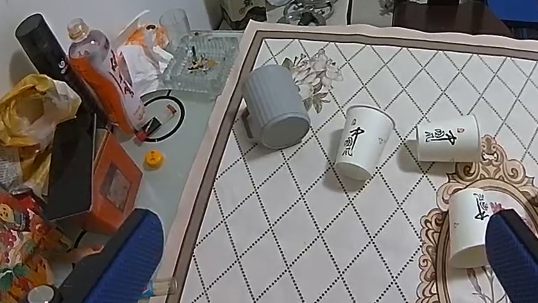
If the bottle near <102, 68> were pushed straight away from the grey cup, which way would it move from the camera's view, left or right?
left
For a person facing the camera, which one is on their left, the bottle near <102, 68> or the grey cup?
the grey cup
